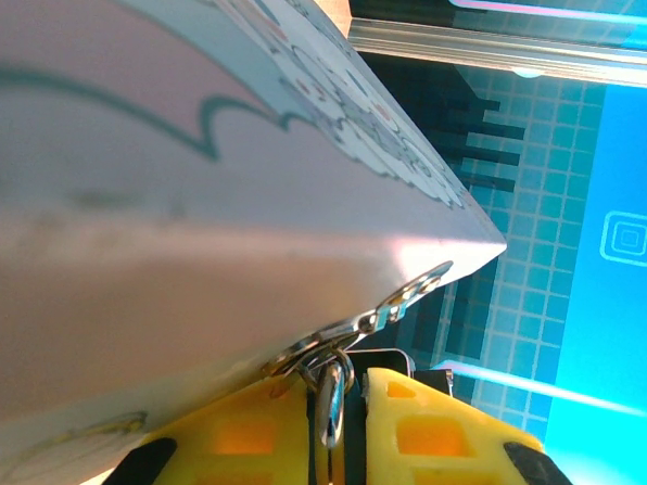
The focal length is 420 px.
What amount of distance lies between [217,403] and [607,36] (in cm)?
75.9

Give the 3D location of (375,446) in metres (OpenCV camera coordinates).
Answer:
(0.008, 0.030, 0.063)

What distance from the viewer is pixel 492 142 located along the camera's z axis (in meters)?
0.671

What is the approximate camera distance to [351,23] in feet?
2.269

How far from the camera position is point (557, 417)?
610 millimetres

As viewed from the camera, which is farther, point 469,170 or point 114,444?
point 469,170

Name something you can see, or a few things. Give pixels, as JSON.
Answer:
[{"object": "metal clasp rings", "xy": [403, 295]}]

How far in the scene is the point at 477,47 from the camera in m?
0.667

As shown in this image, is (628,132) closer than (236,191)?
No

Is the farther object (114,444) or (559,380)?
(559,380)

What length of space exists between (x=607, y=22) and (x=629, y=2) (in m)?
0.039

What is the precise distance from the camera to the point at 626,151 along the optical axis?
0.633 meters

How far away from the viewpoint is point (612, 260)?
0.620m

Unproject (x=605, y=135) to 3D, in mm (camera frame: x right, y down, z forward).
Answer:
(439, -167, 641)

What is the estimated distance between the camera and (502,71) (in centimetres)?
68.0

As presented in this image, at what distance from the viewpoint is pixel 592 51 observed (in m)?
0.627

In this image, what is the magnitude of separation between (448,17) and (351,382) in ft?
2.322

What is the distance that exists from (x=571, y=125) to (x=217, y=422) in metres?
0.744
